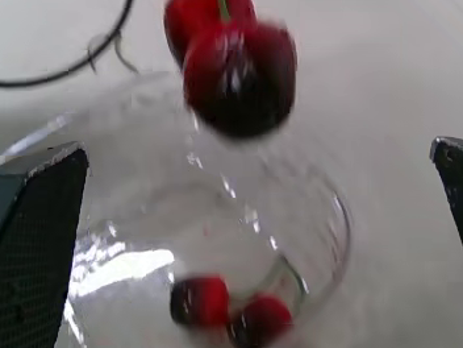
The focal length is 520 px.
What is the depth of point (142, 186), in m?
0.317
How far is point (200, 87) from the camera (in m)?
0.117
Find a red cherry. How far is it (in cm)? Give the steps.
Location: (199, 301)
Endpoints: (170, 301), (228, 301)
Size in pixels = 228 - 170 = 58 px
Actual size ~ 2.9 cm
Depth = focal length * actual size / size in pixels = 520 * 2.9 / 58 = 26.0 cm
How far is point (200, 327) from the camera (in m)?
0.245
